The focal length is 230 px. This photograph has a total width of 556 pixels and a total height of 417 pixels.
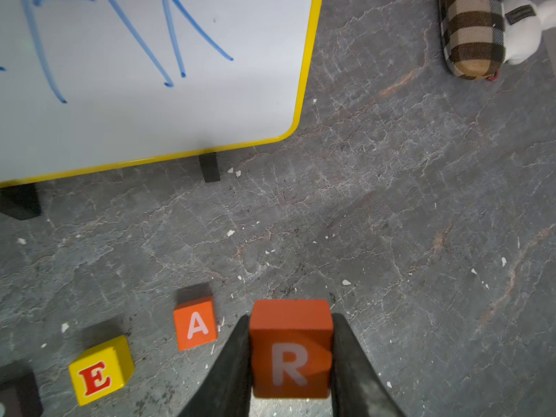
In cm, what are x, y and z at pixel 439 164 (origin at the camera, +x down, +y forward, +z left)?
(-4.9, 26.0, -19.0)

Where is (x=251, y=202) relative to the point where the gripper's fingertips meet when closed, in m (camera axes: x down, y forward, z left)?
(-0.052, 0.124, 0.031)

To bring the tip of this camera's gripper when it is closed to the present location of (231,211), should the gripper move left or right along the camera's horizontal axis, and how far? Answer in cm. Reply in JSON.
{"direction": "left", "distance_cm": 4.8}

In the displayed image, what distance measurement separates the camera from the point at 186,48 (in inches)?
5.00

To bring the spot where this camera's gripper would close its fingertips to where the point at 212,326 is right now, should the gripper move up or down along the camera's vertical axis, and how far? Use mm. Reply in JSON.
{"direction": "down", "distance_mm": 42}

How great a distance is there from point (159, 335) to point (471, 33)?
419 mm

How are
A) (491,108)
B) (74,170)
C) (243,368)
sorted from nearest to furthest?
(243,368) → (74,170) → (491,108)

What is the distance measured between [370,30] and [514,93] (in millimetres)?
219

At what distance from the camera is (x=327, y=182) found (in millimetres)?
235

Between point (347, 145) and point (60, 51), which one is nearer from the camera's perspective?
point (60, 51)

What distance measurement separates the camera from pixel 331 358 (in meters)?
0.082

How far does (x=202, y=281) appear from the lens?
210 mm

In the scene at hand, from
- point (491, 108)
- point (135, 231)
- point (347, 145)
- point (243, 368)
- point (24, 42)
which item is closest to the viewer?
point (243, 368)

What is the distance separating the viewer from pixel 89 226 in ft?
0.651

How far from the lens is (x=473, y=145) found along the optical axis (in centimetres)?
27.0

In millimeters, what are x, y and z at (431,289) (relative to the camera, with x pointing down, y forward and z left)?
(83, 248, -169)

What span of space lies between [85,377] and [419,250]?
30.7 cm

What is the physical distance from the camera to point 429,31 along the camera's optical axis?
26.8 cm

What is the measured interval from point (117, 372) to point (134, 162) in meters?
0.144

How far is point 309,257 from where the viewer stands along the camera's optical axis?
22.7cm

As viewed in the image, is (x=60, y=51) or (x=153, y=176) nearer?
(x=60, y=51)

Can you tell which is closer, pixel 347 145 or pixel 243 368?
pixel 243 368

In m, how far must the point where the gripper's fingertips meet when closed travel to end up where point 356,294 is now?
0.158

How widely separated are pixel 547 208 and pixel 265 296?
37.9cm

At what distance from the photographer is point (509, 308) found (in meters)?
0.264

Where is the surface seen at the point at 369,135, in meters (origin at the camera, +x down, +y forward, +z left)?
(-0.075, 0.246, -0.100)

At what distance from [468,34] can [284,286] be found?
0.323 m
